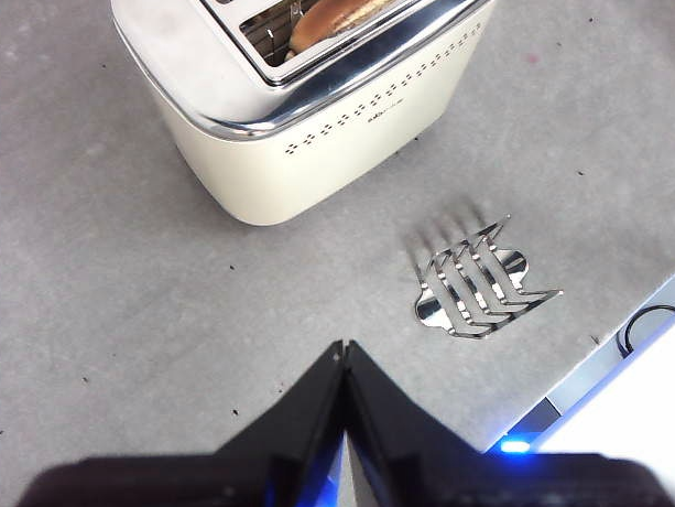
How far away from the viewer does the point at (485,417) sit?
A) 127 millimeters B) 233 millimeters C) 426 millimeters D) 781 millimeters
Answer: C
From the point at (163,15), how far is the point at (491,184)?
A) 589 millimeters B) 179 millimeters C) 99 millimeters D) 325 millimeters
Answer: D
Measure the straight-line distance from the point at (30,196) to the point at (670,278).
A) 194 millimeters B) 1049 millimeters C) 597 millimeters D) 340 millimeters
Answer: C
